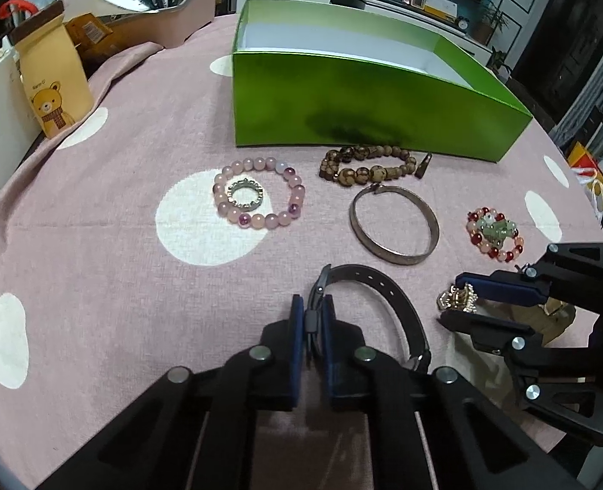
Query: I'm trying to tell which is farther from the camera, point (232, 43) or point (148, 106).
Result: point (232, 43)
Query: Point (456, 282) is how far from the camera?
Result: about 142 mm
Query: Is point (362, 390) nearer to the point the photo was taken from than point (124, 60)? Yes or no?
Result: yes
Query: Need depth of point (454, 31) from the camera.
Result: about 1249 mm
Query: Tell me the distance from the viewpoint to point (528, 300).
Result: about 109 mm
